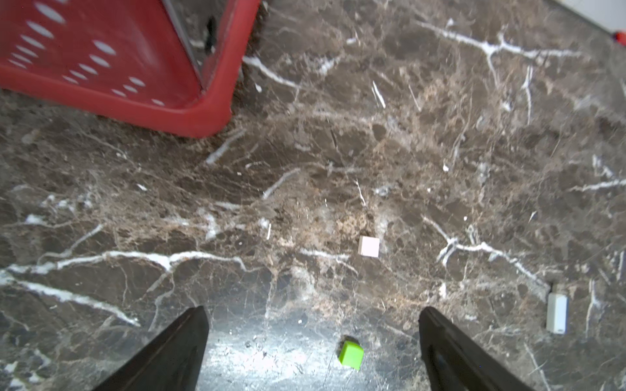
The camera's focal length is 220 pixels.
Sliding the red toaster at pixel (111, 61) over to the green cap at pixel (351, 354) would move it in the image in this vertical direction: down.
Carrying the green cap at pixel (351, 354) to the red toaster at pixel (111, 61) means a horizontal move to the left in the frame.
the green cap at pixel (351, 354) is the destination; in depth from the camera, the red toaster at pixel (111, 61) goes farther
